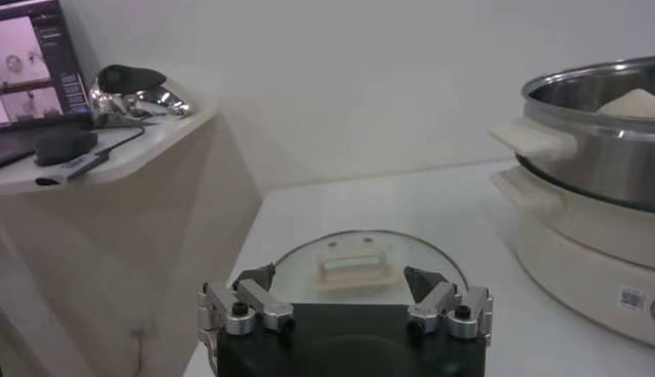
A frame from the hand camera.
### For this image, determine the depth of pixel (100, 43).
677 mm

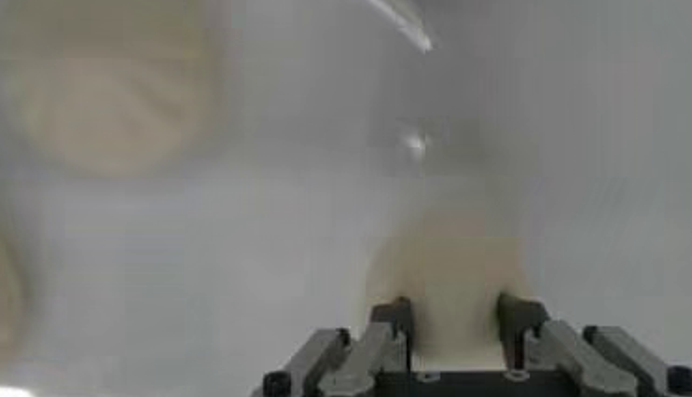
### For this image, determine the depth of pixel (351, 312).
279 mm

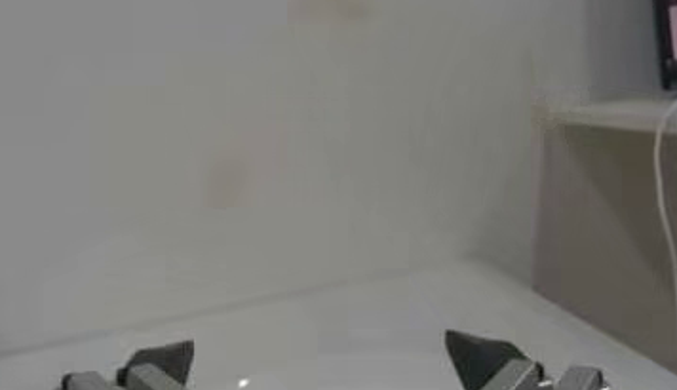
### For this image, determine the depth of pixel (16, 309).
641 mm

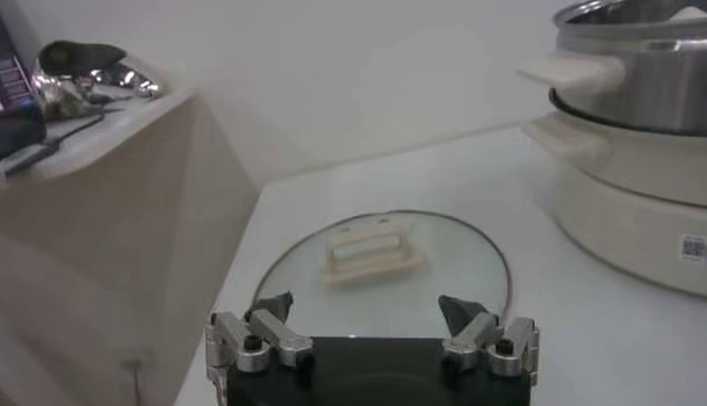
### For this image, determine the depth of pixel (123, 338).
964 mm

